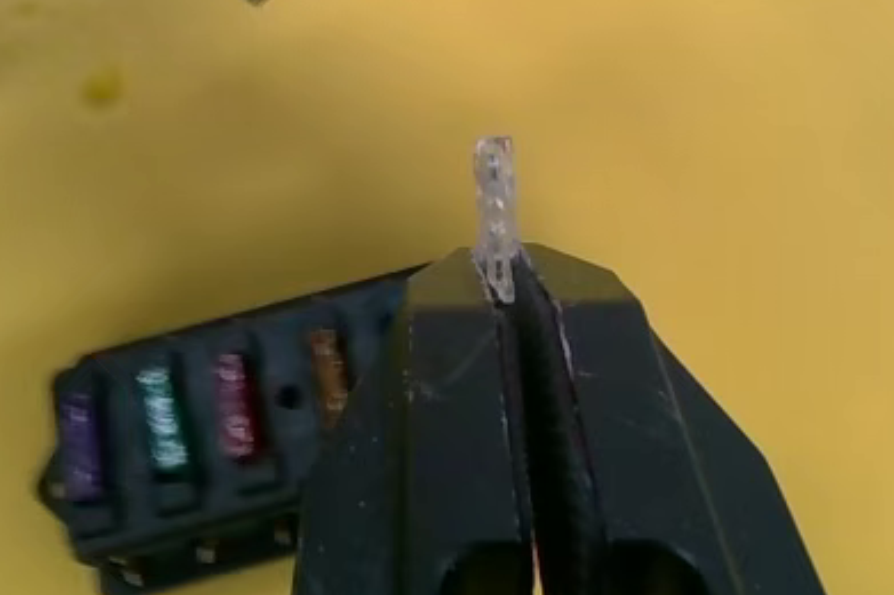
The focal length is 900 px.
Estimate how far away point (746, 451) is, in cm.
6.6
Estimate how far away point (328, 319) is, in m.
0.175
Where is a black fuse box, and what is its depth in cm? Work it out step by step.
Pixel: (188, 431)
Opposite edges: (210, 323), (274, 557)
Size in the image = √((274 − 210)² + (557 − 323)²) = 243 px
True size ≈ 4.6 cm
Distance from the camera = focal length × true size ÷ size in the image = 900 × 4.6 ÷ 243 = 17.0 cm
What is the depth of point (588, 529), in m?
0.061
